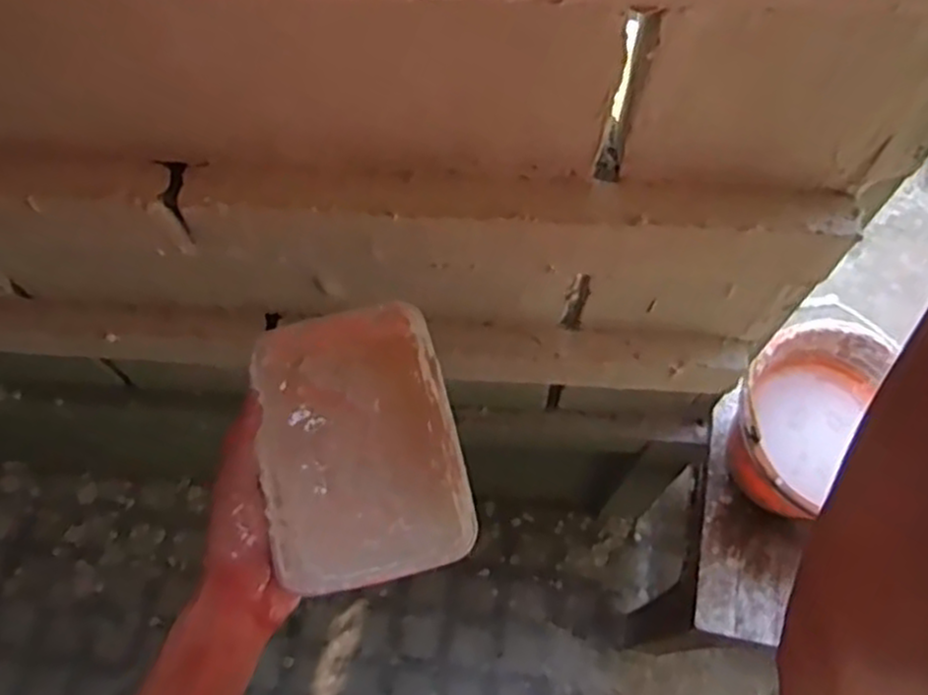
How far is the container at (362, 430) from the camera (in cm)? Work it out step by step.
Edges: (323, 317), (381, 583)
True size ≈ 16.7 cm
Size in the image = sqrt((381 - 323)^2 + (583 - 317)^2) = 272 px
Focal length ≈ 760 px
Depth = focal length * true size / size in the image = 760 * 16.7 / 272 = 46.7 cm
